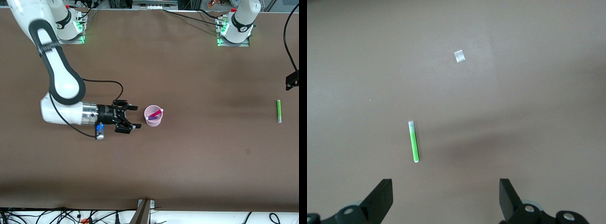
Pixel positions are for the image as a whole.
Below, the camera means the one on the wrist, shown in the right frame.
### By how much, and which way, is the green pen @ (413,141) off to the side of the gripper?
Roughly 12.7 centimetres left.

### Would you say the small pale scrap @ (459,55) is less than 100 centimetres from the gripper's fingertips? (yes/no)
Yes.

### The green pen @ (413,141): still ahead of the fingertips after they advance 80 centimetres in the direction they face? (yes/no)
No.

